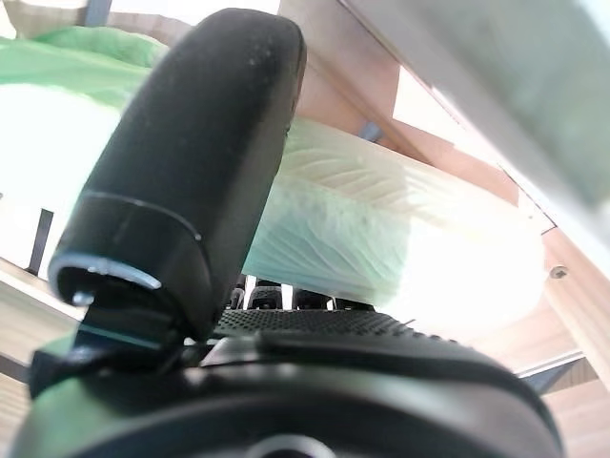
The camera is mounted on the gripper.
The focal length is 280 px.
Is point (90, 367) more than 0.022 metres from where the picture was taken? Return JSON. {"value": true}
